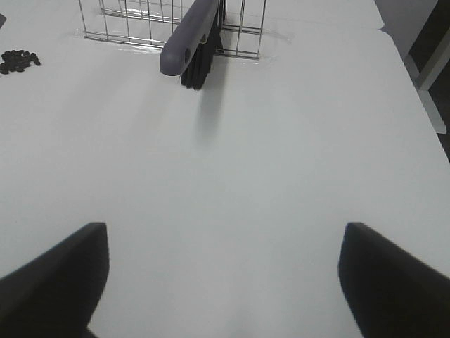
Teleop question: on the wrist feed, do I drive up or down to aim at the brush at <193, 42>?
up
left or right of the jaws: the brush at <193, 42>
left
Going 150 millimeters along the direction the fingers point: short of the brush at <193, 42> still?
yes
